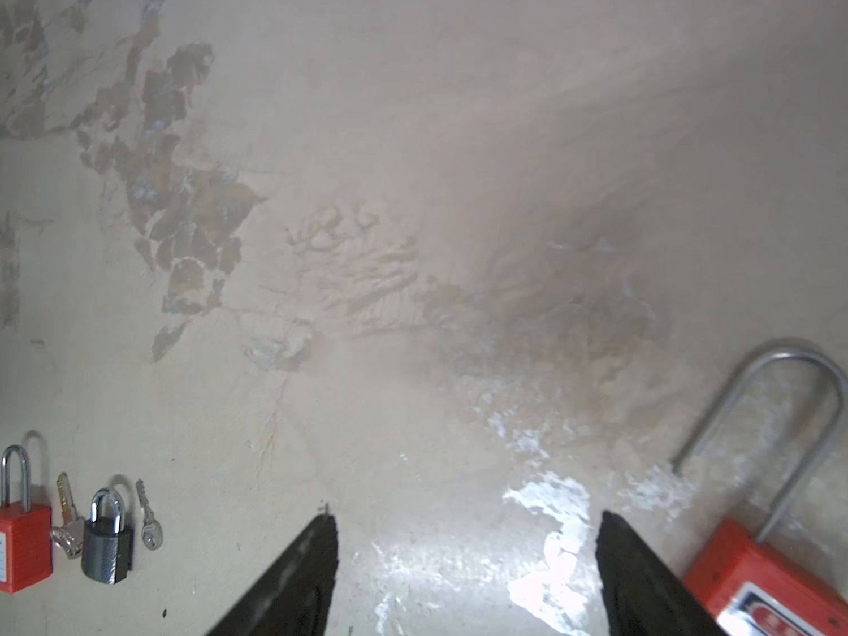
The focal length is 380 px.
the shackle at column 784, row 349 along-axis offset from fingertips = 4.9 cm
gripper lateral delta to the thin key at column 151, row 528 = left: 19.0 cm
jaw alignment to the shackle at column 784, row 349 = right: 10.8 cm / up: 2.3 cm
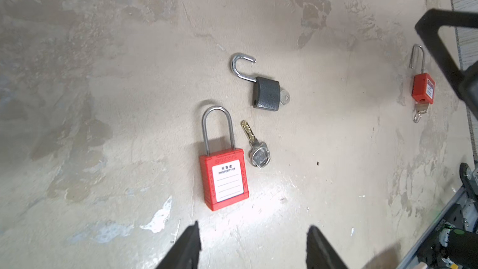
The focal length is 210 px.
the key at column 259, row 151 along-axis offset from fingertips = 13.2 cm
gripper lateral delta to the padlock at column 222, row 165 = left: 2.6 cm
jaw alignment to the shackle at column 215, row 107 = left: 3.4 cm / up: 0.3 cm
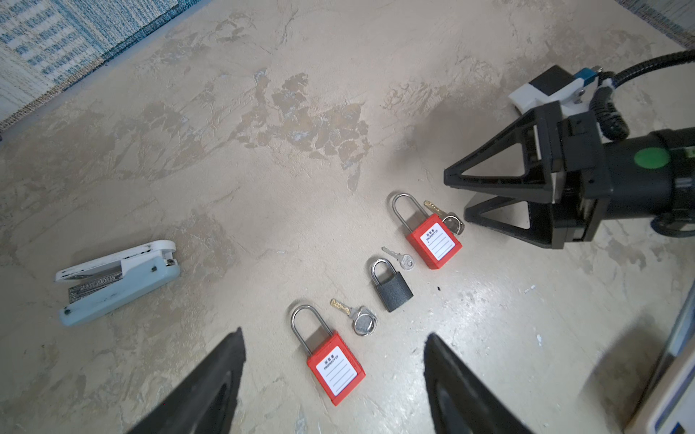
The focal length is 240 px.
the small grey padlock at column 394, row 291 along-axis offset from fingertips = 13.2 cm
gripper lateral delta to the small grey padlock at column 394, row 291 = right: 6.7 cm
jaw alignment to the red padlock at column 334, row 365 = right: 0.2 cm / down: 14.0 cm
